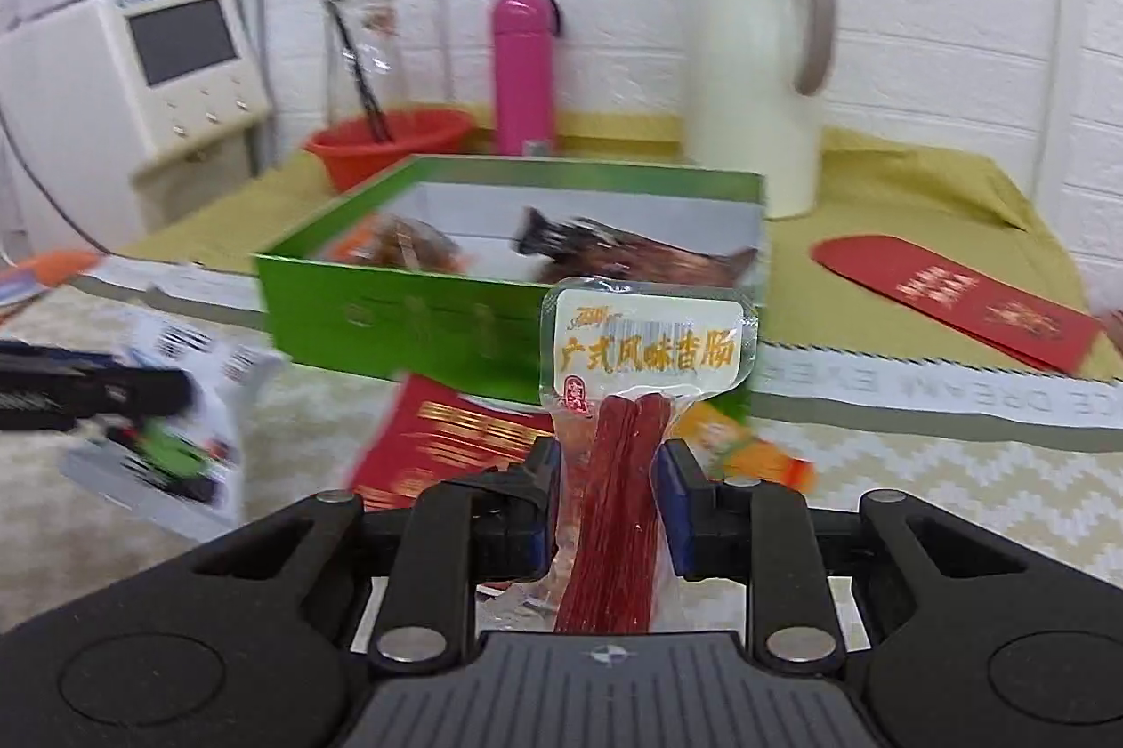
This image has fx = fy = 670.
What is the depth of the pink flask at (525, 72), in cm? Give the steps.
True size: about 5.9 cm
Endpoints: (493, 72), (553, 72)
Apparent size = 553 - 493 = 60 px
Depth = focal length * true size / apparent size = 670 * 5.9 / 60 = 65.9 cm
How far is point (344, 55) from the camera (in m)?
0.61
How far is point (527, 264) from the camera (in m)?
0.49
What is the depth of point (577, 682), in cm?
5.1
